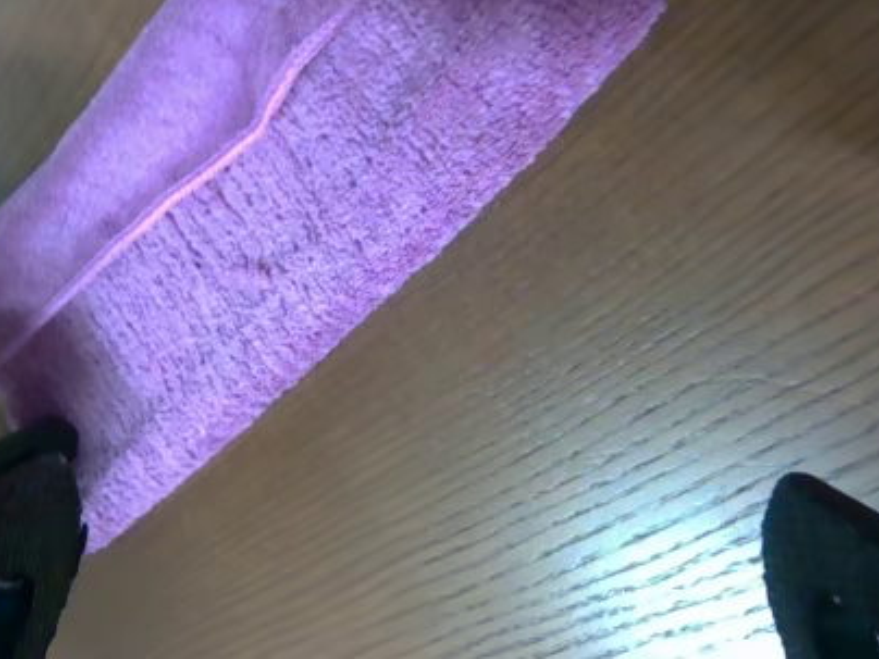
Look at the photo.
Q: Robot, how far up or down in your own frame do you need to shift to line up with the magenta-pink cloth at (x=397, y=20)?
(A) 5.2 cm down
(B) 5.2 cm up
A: (B)
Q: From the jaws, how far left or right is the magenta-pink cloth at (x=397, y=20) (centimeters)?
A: 0.6 cm to the left.
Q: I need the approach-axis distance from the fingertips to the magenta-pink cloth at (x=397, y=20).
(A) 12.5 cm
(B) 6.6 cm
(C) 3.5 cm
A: (A)
